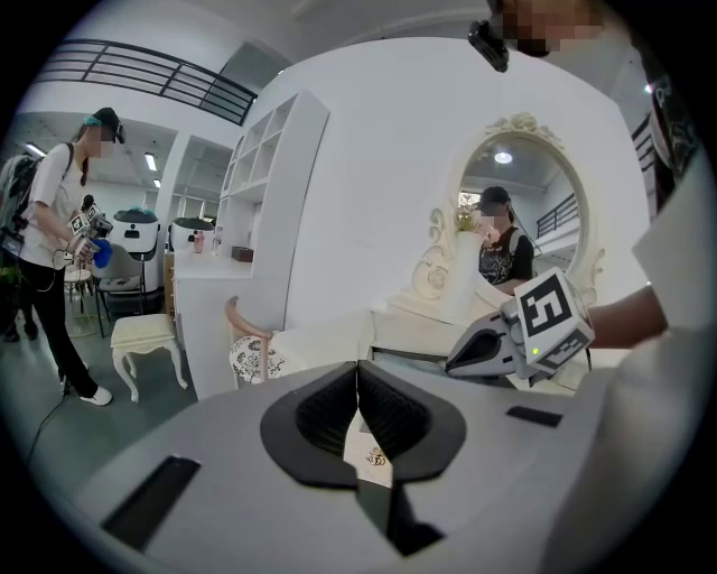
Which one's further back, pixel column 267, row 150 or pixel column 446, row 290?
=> Pixel column 267, row 150 is further away.
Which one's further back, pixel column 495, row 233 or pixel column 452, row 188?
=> Pixel column 452, row 188 is further away.
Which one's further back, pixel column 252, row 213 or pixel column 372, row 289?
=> Pixel column 252, row 213 is further away.
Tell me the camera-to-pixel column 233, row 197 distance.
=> It's roughly 1.10 m from the lens.
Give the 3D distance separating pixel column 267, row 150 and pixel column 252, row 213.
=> About 0.59 m apart.
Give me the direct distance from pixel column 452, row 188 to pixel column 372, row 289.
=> Estimated: 0.48 m.
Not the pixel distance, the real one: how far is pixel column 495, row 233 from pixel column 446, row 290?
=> Somewhere around 0.23 m.
